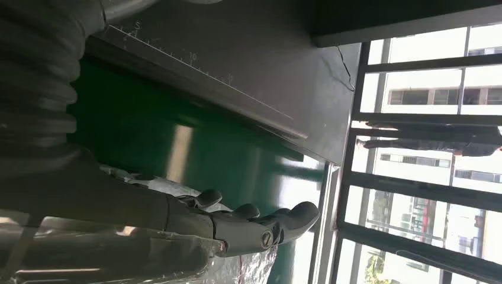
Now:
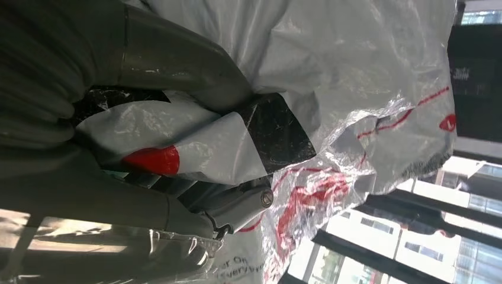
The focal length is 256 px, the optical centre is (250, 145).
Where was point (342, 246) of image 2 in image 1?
[392, 185]
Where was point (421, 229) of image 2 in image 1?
[479, 150]
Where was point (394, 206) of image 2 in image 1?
[443, 133]
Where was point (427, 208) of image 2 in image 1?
[482, 127]
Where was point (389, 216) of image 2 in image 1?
[439, 145]
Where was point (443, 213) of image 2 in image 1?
[499, 129]
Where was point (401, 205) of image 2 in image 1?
[451, 130]
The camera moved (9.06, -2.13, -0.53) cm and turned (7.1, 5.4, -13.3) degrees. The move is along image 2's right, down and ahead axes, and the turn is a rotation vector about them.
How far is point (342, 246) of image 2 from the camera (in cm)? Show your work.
In image 1: (392, 185)
Lens distortion: small
Corrected for the turn = (392, 185) rotated by (-7.1, -5.4, 13.3) degrees = (350, 244)
Parallax in x = 350 − 342 = 8 px, too small to triangulate
Depth ≈ 243.8 cm
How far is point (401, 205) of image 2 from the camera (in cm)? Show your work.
In image 1: (451, 130)
Lens distortion: small
Corrected for the turn = (451, 130) rotated by (-7.1, -5.4, 13.3) degrees = (411, 203)
Parallax in x = 411 − 401 = 10 px
Pixels from centre = 411 − 250 = 161 px
Depth = (focal length × move right − pixels from centre × move ahead) ÷ parallax = (256 × 9.06 − 161 × (-0.53)) ÷ 10 = (2319.36 − (-85.33)) ÷ 10 = 2404.69 ÷ 10 = 240.5 cm
